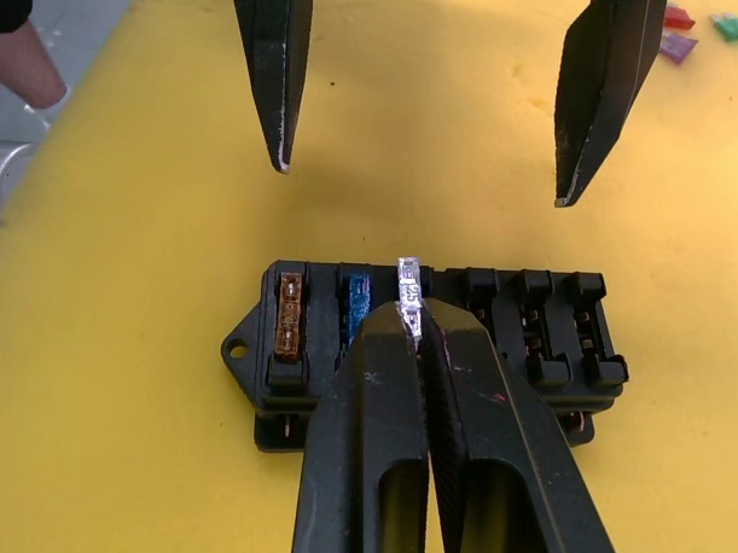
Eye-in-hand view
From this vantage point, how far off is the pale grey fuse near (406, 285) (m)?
0.104 m

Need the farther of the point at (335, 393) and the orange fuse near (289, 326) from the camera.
The orange fuse near (289, 326)

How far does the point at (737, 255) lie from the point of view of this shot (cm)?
17.2 cm

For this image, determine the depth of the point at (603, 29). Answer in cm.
11.1 cm

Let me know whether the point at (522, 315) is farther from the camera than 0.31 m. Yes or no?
No

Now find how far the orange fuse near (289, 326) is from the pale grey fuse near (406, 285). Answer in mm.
30 mm

